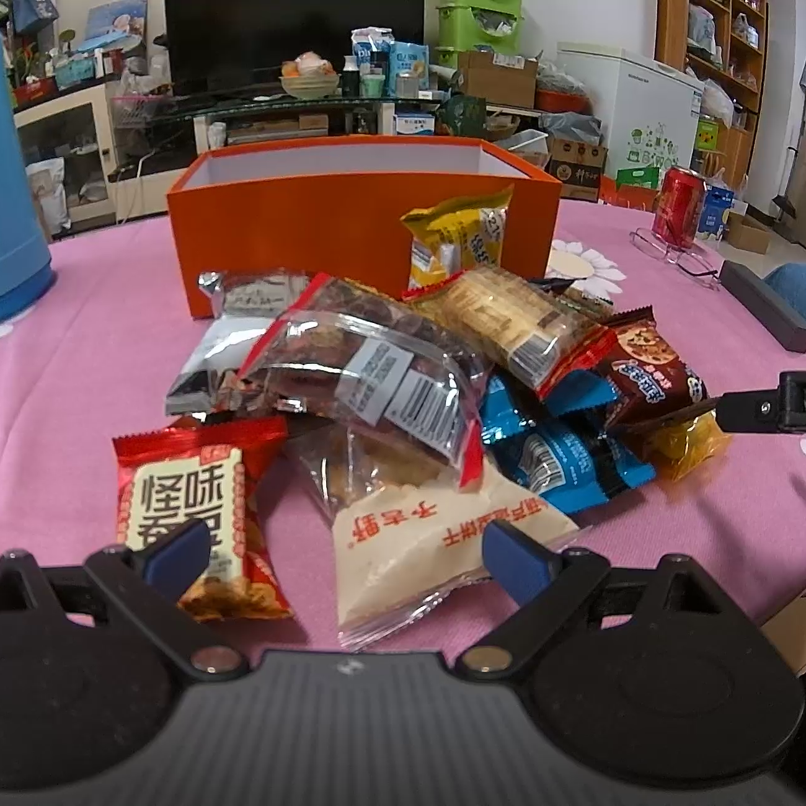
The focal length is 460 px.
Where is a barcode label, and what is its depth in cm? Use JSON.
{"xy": [424, 407], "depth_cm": 16.5}
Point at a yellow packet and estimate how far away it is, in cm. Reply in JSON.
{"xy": [462, 233], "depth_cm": 25.2}
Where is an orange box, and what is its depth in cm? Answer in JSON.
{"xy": [317, 203], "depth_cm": 28.0}
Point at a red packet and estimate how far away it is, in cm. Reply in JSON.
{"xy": [176, 474], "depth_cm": 18.3}
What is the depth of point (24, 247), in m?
0.348
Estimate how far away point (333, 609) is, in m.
0.170
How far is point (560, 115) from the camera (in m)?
1.341
